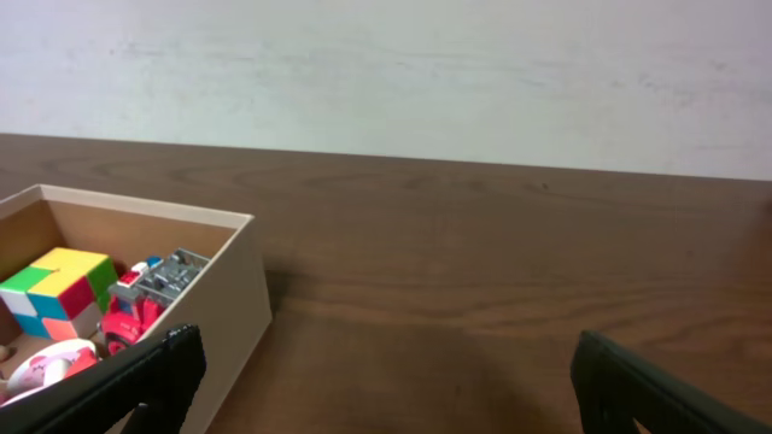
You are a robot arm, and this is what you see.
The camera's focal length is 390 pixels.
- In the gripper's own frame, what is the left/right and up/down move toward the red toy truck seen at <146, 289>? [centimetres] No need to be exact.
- left by 15 centimetres, then down by 7 centimetres
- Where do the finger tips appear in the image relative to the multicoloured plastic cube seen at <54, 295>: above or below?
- below
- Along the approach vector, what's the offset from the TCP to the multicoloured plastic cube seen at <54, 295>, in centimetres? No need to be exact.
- 15 centimetres
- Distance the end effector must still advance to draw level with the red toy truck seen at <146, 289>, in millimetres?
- 127 millimetres
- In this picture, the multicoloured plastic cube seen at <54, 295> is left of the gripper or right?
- left
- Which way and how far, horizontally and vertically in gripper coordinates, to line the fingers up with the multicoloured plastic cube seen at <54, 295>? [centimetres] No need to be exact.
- left by 23 centimetres, then down by 9 centimetres
